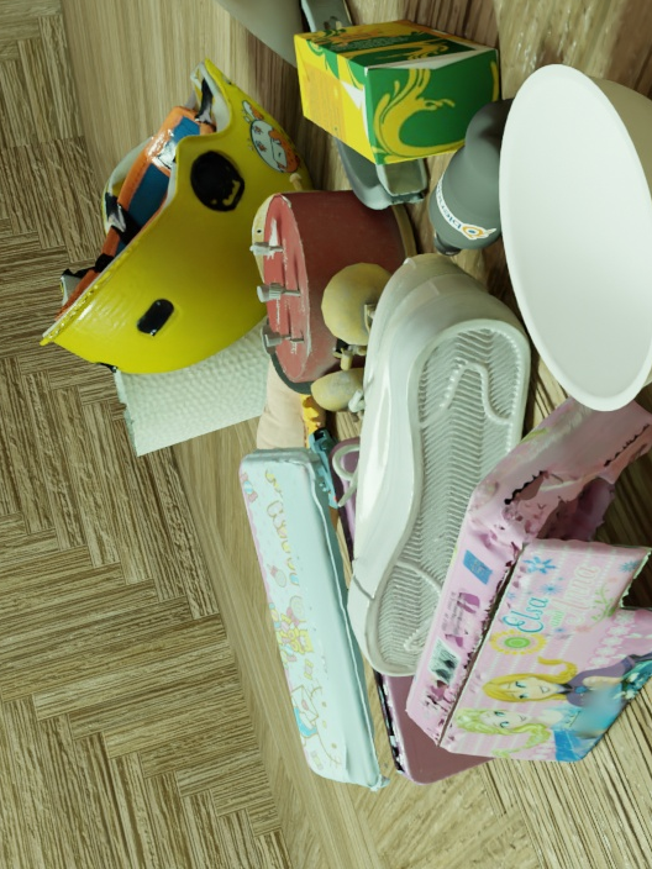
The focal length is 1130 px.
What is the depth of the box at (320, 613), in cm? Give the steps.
Opposite edges: (260, 450), (418, 782)
Real span ~ 22.0 cm
Apparent span = sqrt((418 - 260)**2 + (782 - 450)**2) = 368 px
Distance = focal length * real span / apparent span = 1130 * 22.0 / 368 = 67.6 cm
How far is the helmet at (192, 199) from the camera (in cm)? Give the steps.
Opposite edges: (220, 70), (85, 360)
Real span ~ 23.1 cm
Apparent span = sqrt((220 - 85)**2 + (360 - 70)**2) = 320 px
Distance = focal length * real span / apparent span = 1130 * 23.1 / 320 = 81.6 cm
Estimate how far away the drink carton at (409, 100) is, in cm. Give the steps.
Opposite edges: (300, 91), (501, 91)
Real span ~ 9.4 cm
Apparent span = 501 - 300 = 201 px
Distance = focal length * real span / apparent span = 1130 * 9.4 / 201 = 52.8 cm
